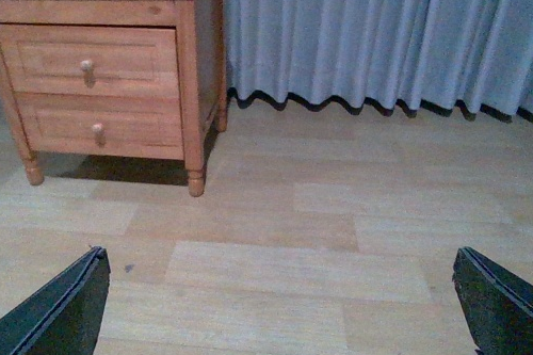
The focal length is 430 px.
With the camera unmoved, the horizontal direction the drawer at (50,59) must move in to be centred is right.
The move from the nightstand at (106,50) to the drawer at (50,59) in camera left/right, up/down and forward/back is 117 mm left, 12 mm down and 17 mm forward.
